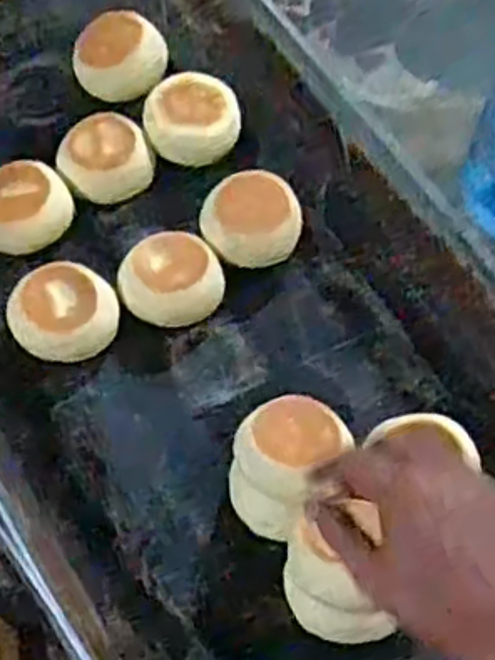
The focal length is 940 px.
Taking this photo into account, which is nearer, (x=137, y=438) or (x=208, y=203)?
(x=137, y=438)

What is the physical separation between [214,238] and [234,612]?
291 mm

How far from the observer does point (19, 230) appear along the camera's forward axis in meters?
0.765

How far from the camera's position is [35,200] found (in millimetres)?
772

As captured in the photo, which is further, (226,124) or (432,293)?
(226,124)

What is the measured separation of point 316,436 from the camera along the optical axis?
2.030ft

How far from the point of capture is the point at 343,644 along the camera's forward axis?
581 millimetres

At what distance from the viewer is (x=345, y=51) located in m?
2.204

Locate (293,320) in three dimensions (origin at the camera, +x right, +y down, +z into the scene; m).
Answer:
(0.035, -0.006, 0.727)

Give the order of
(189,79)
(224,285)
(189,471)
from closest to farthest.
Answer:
1. (189,471)
2. (224,285)
3. (189,79)

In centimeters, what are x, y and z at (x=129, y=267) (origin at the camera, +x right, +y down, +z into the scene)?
(-9.2, -4.7, 74.3)

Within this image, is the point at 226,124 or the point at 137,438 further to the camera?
the point at 226,124

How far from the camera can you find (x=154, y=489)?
2.156 feet

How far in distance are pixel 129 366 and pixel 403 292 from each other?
214mm

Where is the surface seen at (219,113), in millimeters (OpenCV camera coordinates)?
(-23, -174, 806)

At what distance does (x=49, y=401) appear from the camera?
68.7 centimetres

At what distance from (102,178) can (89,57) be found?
0.128 meters

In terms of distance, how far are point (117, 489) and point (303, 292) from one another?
0.212 metres

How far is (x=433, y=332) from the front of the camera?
70.3cm

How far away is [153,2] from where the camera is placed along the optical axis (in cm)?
92.9

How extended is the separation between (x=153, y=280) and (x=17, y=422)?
15.1 centimetres

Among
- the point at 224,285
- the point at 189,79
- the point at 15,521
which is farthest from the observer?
the point at 189,79

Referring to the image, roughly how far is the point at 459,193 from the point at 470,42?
25.03 inches
